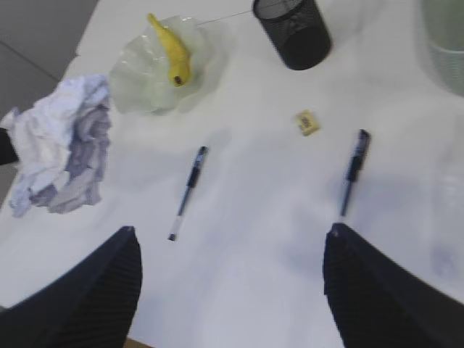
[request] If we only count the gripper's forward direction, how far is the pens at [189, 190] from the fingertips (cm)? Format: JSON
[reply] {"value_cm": 37.7}
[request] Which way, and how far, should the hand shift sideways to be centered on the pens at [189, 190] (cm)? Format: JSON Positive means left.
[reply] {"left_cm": 5.5}
